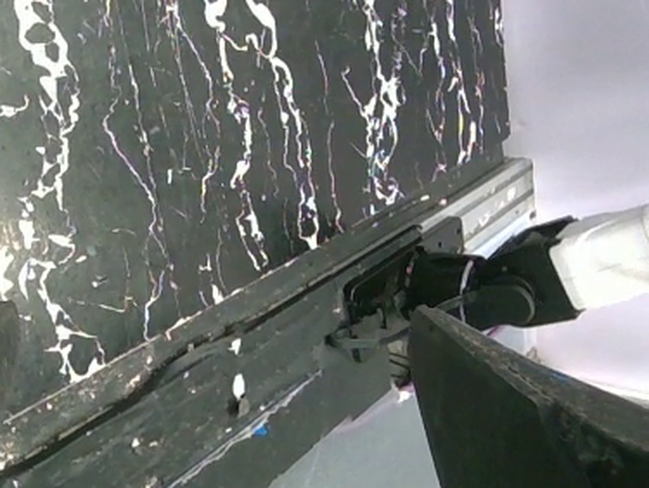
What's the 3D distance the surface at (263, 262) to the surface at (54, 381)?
6.8 inches.
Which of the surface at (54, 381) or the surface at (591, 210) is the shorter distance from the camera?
The surface at (54, 381).
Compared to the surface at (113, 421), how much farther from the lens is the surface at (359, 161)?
7.1 inches.
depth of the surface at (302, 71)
19.3 inches.
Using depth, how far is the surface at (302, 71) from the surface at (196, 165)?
4.9 inches.
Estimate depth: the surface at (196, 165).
16.2 inches.
